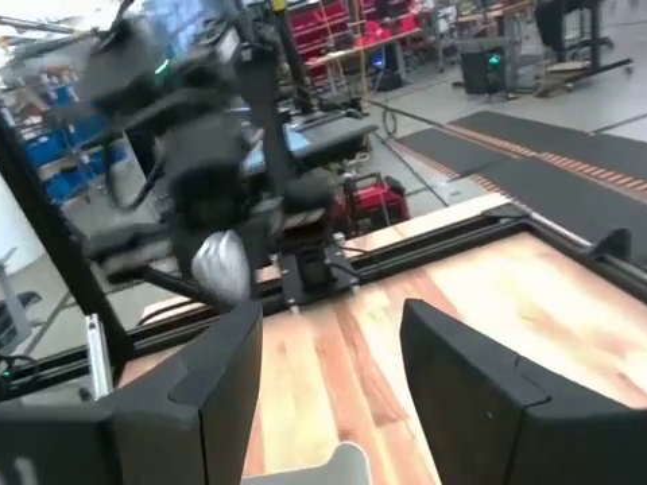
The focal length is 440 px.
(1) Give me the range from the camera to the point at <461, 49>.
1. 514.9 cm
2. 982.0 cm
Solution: 1.
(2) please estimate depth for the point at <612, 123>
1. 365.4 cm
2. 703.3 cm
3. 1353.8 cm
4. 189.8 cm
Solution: 1.
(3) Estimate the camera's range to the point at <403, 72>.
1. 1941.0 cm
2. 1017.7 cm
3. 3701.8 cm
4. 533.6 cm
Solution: 4.
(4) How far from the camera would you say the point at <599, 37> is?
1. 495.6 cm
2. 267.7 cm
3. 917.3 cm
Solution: 1.
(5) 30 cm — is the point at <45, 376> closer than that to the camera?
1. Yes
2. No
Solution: 2.
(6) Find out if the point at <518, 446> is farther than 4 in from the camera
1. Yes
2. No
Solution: 2.
